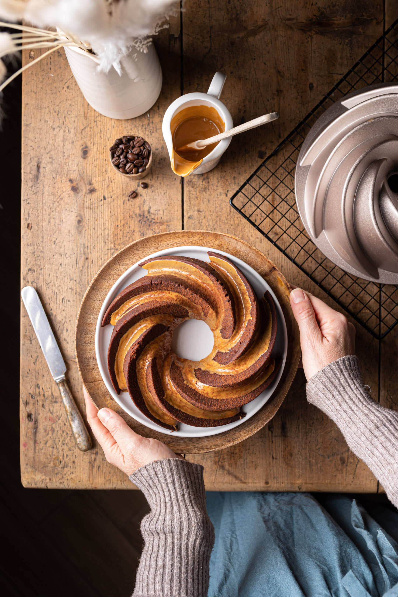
Set the gripper width for the white ceramic plate at pixel (192, 339): how wide is it in millimeters?
Answer: Close to 247 millimetres.
How wide is the butter knife at pixel (55, 363), for grasping purposes in millimeters?
Answer: Around 21 millimetres across.
For the round wooden platter at pixel (140, 254), is its width over 500 millimetres? (Y/N)
Answer: N
Need the butter knife at pixel (55, 363)'s length. Use millimeters.
Answer: It comes to about 245 millimetres.
What does the white ceramic jug at pixel (201, 101) measure across in millimeters?
Answer: About 85 millimetres, judging by the image.
Before I go further, how long is the white ceramic jug at pixel (201, 101) in millimeters?
Answer: Maybe 129 millimetres.
